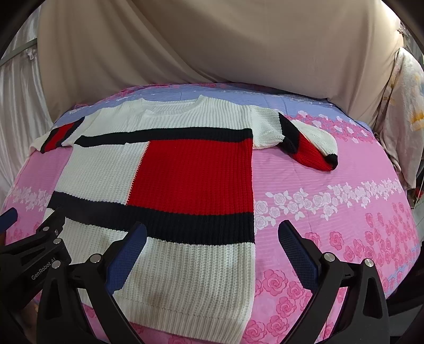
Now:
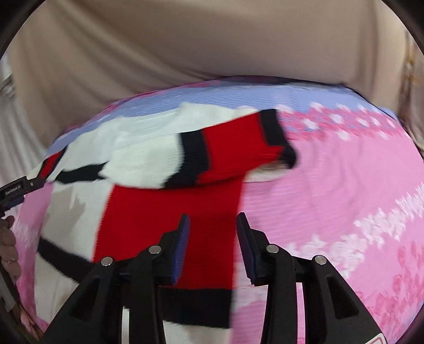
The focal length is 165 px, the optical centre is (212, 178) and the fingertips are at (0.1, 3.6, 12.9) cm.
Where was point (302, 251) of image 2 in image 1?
[293, 196]
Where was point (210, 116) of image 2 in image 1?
[223, 109]
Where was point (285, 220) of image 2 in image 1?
[280, 177]
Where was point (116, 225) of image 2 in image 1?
[152, 174]
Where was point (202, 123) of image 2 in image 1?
[217, 112]
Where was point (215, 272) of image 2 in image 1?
[239, 201]
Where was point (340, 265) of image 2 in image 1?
[321, 209]
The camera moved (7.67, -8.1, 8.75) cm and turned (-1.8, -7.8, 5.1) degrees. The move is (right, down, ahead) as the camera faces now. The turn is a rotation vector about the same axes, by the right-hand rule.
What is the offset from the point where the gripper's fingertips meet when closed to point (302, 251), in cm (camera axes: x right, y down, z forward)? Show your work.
Same point in image 1: (293, 196)
Lens distortion: too large to triangulate
Depth ~ 17.0 cm
Right of the camera ~ 11.3 cm
Down from the camera ~ 9.1 cm
Offset = (right, down, depth) - fingertips = (11.3, 9.1, 17.0) - (0.1, 3.6, 12.9) = (11.2, 5.5, 4.1) cm
Would the fingertips close on that exact spot? no
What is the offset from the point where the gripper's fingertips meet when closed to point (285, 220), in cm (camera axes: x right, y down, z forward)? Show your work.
Same point in image 1: (280, 177)
Lens distortion: too large to triangulate
Depth ~ 19.8 cm
Right of the camera ~ 9.7 cm
Down from the camera ~ 5.6 cm
Offset = (right, down, depth) - fingertips = (9.7, 5.6, 19.8) - (0.1, 3.6, 12.9) = (9.6, 2.0, 6.9) cm
Would the fingertips close on that exact spot? no
